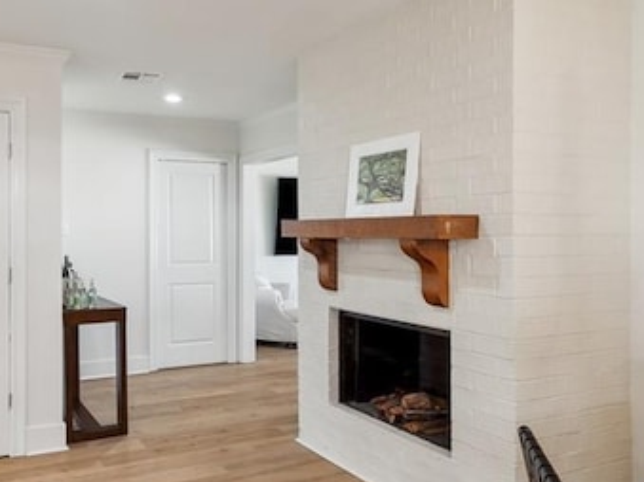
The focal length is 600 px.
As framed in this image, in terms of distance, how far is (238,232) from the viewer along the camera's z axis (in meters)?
5.93

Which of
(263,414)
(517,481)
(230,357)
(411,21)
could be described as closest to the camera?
(517,481)

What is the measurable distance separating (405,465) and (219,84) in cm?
288

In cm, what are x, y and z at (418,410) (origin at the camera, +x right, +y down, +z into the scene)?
(46, 85, 313)

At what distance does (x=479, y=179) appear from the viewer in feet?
8.60

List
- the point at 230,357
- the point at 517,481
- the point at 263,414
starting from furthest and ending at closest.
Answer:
the point at 230,357, the point at 263,414, the point at 517,481

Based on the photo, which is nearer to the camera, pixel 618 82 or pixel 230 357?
pixel 618 82

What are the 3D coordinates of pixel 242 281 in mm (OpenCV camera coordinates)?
(-821, 412, 5970)

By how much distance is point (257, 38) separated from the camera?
3.39 meters

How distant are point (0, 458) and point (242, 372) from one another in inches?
103

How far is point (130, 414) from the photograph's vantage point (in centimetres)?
414

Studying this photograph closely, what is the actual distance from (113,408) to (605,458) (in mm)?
3138

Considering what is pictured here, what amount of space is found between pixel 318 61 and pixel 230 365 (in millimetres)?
3364

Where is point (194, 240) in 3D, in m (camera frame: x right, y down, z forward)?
(-1.26, -0.01, 5.76)

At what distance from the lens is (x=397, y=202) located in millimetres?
2933

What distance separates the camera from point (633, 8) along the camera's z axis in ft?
9.53

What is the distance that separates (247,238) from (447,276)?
11.5 feet

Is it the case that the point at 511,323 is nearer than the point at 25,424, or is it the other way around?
the point at 511,323

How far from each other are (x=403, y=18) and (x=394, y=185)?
31.5 inches

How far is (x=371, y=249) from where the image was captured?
3167 millimetres

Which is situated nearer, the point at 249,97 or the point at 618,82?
the point at 618,82

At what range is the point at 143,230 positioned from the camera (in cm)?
545

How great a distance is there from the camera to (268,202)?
808cm
